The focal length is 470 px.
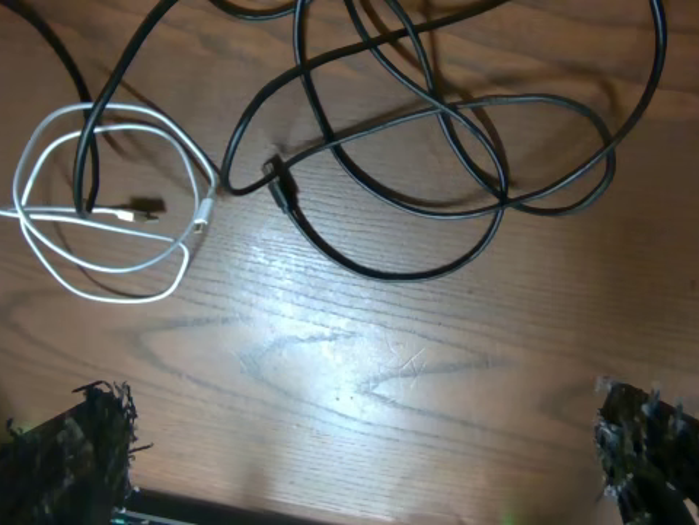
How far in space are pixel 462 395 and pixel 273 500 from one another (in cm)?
20.2

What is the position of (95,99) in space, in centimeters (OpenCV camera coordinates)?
(-17.0, -10.9, 31.4)

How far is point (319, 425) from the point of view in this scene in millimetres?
390

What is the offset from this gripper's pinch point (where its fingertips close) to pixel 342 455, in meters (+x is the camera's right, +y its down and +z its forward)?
(-0.006, 0.129, 0.304)

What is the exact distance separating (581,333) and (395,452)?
0.578 ft

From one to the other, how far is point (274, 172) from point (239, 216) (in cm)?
4.2

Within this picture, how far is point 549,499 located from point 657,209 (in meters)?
0.252

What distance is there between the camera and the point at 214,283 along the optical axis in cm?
35.4

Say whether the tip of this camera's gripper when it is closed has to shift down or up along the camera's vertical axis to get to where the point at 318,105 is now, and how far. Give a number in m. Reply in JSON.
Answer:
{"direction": "up", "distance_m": 0.134}

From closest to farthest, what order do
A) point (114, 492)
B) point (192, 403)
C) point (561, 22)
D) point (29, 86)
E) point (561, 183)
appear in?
point (114, 492) < point (561, 22) < point (561, 183) < point (29, 86) < point (192, 403)

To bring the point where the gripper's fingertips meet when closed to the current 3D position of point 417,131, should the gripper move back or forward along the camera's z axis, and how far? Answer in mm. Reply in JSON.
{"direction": "forward", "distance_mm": 204}

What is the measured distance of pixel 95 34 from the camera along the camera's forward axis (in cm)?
29.9

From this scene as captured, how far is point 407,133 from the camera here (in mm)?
300

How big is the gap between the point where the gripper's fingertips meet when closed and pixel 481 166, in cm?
24.3

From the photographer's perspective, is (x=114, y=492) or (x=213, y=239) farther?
(x=213, y=239)

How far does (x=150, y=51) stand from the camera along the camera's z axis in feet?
0.983

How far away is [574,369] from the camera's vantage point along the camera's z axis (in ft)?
1.135

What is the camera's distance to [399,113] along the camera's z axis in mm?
296

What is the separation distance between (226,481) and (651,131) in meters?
0.428

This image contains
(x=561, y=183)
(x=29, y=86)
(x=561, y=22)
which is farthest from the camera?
(x=29, y=86)

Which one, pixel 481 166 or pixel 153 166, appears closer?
pixel 481 166

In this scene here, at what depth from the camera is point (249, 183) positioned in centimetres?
32.3

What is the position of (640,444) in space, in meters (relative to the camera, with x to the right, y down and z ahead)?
(0.050, 0.032, 0.081)

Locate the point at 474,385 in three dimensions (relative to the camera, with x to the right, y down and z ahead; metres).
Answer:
(0.095, 0.094, 0.361)

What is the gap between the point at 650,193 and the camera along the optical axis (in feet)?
0.971

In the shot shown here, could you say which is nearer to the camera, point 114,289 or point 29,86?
point 29,86

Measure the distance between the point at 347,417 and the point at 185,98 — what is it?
267 mm
